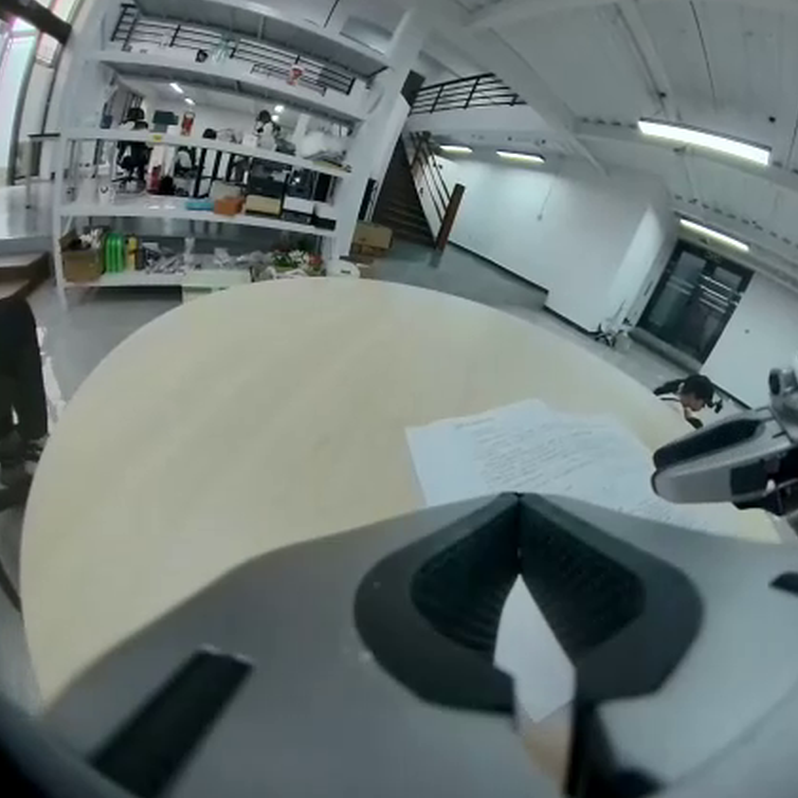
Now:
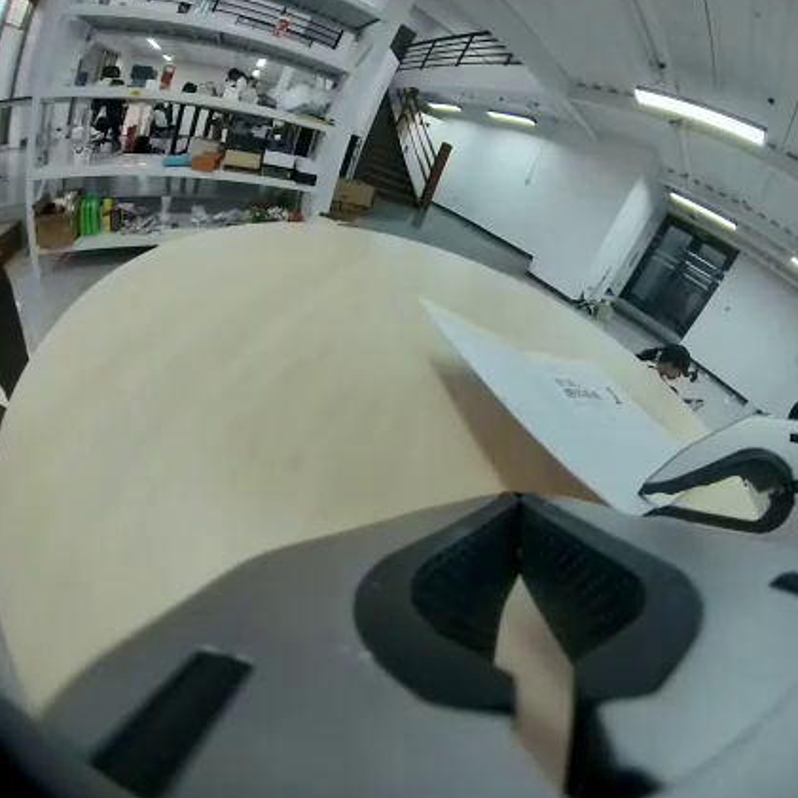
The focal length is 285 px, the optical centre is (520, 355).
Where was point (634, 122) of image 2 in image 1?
[639, 153]
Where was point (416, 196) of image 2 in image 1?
[432, 236]
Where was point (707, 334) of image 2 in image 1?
[728, 358]
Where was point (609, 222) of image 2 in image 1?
[622, 253]
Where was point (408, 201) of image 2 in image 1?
[425, 242]
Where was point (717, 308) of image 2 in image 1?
[736, 331]
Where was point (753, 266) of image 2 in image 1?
[769, 285]
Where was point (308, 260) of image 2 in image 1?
[326, 319]
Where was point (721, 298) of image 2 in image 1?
[739, 321]
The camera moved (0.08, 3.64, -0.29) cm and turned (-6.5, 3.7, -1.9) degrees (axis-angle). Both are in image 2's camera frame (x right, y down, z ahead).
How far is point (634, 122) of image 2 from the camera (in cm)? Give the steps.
In image 1: (639, 153)
Lens distortion: too large to triangulate
Depth by eye ≈ 314.6 cm
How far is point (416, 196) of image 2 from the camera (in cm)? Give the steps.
In image 1: (432, 236)
Lens distortion: too large to triangulate
Depth by eye ≈ 484.4 cm
